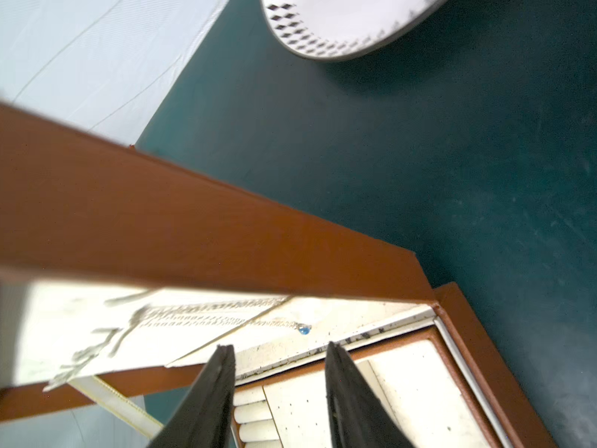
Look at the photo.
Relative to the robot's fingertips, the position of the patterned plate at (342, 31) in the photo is higher.
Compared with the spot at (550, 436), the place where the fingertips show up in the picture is higher.
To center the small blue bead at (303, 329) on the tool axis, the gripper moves 20 mm to the right and 63 mm down.
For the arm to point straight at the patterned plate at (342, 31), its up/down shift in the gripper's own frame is 126 mm up.
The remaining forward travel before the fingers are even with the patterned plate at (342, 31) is 203 mm.
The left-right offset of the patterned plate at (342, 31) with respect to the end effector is 56 mm to the right.
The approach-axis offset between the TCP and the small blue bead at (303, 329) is 69 mm.
